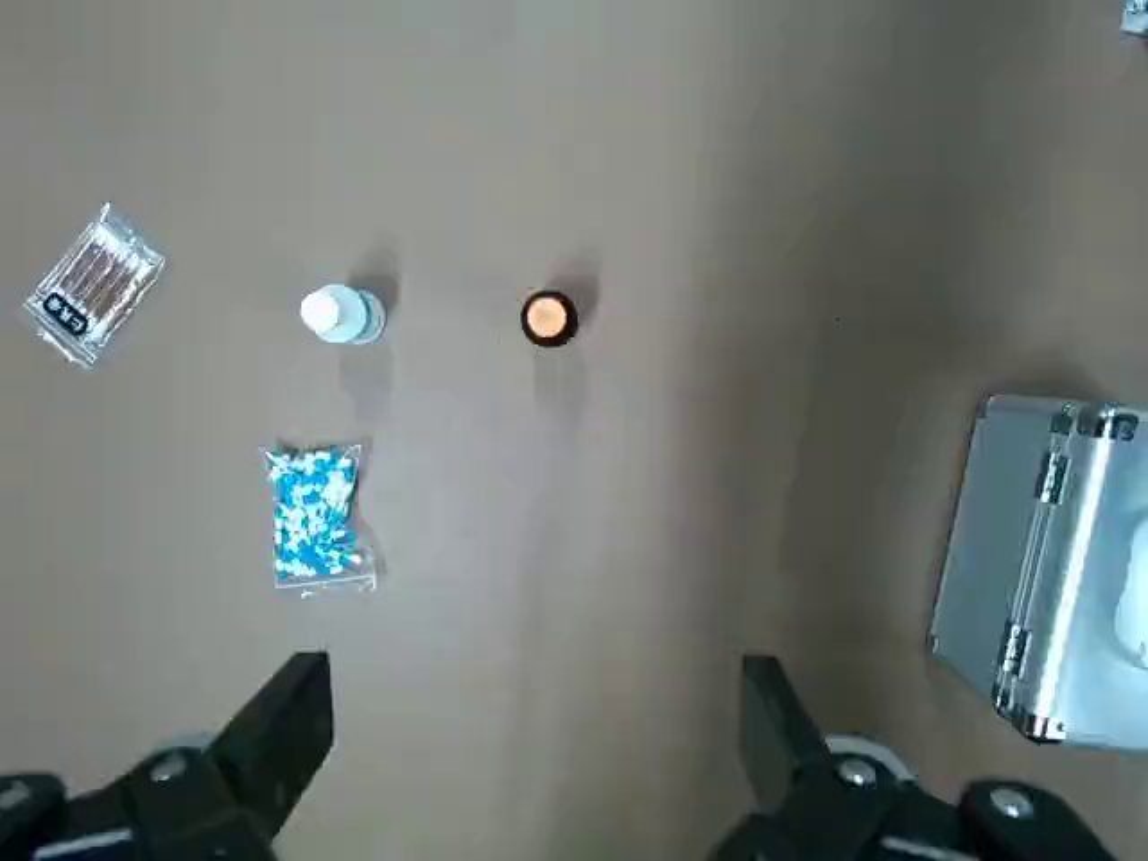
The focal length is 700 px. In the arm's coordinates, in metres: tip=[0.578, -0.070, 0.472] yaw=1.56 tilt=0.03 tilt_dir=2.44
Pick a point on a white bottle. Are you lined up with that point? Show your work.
White bottle: at (345, 314)
Going straight down, the gripper lands at: (565, 443)
Error right in the picture ≈ -0.168 m
Error up in the picture ≈ 0.109 m
Picture right, in the arm's axes = (cos(yaw), sin(yaw)) = (cos(1.56), sin(1.56)) = (0.011, 1.000)
Picture up, in the arm's axes = (-sin(yaw), cos(yaw)) = (-1.000, 0.011)
Move = error right × picture right + error up × picture up = -0.168 × (0.011, 1.000) + 0.109 × (-1.000, 0.011) = (-0.111, -0.167) m
Target = tip + move = (0.578, -0.070) + (-0.111, -0.167) = (0.467, -0.237) m
Distance to move = √((-0.111)² + (-0.167)²) = 0.201 m
Lined up (within 0.02 m)? 0.201 ≥ 0.02, so no
